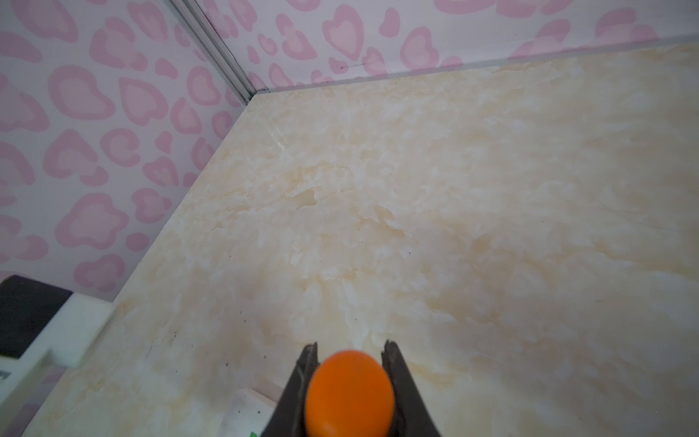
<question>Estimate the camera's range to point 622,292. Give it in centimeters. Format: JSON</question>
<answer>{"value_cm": 17.1}</answer>
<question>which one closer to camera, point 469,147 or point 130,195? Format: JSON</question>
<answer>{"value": "point 469,147"}</answer>
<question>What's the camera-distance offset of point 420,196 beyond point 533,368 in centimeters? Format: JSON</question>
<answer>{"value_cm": 9.7}</answer>
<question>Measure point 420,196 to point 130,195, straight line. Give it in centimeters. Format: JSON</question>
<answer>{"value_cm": 50.5}</answer>
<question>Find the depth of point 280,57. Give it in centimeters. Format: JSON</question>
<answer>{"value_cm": 48.3}</answer>
